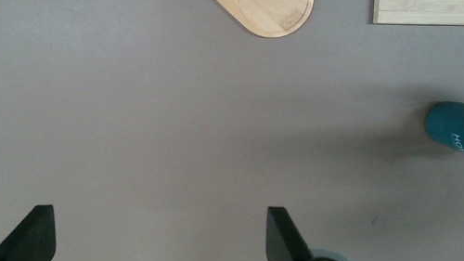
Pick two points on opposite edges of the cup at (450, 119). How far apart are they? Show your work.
Actual span ≈ 7.9 cm
Edge pixels: (450, 101), (450, 147)
Apparent span = 147 - 101 = 46 px
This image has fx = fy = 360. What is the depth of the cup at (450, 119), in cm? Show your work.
Distance = focal length × actual span / apparent span = 360 × 7.9 / 46 = 61.8 cm
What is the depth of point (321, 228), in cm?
66.5
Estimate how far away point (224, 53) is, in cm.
63.8
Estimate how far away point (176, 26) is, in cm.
63.6
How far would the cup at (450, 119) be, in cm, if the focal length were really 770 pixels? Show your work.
Distance = focal length × actual span / apparent span = 770 × 7.9 / 46 = 132.2 cm
